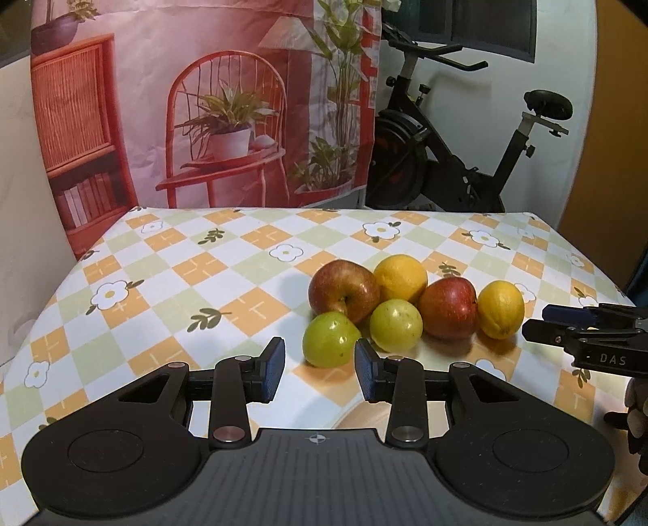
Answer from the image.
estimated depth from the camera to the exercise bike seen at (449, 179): 120cm
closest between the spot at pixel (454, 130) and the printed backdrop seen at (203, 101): the printed backdrop seen at (203, 101)
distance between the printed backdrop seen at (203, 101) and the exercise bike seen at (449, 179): 103cm
